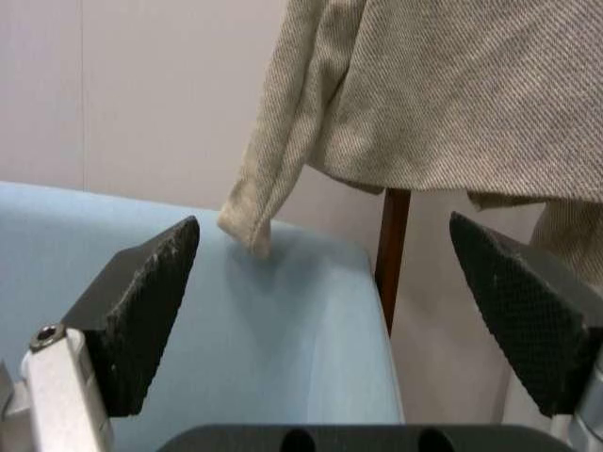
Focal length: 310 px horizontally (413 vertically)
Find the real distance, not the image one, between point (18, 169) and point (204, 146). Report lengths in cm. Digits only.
44.3

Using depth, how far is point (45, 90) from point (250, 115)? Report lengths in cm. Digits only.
45.7

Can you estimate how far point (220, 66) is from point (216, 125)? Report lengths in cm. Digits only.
9.4

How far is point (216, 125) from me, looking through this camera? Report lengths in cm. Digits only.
68.0

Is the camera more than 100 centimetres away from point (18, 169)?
no

